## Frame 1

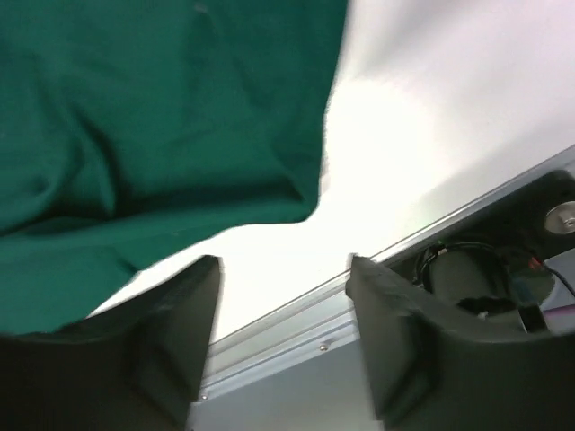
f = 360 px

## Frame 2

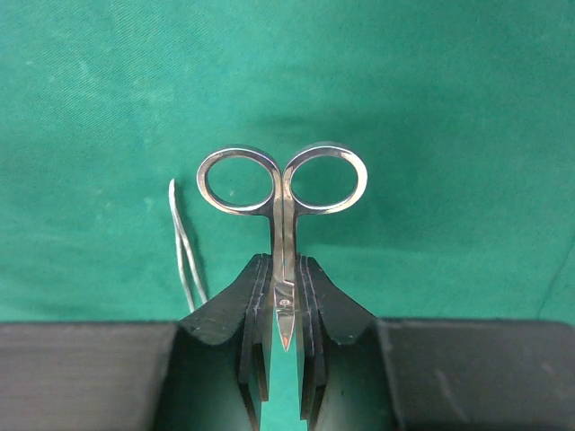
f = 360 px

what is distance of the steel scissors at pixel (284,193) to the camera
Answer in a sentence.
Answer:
Its depth is about 12.0 centimeters.
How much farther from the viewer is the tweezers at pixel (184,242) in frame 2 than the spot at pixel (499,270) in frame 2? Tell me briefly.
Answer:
Roughly 2.3 centimeters.
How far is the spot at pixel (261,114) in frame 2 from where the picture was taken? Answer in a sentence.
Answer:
The spot at pixel (261,114) in frame 2 sits about 13.5 centimeters away.
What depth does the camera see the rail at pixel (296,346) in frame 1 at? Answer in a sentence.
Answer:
Its depth is about 41.0 centimeters.
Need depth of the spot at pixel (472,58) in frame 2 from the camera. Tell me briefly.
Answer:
Maybe 11.2 centimeters.
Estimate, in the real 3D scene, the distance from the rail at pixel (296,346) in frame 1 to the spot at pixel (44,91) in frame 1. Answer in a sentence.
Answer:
I'd say 34.3 centimeters.
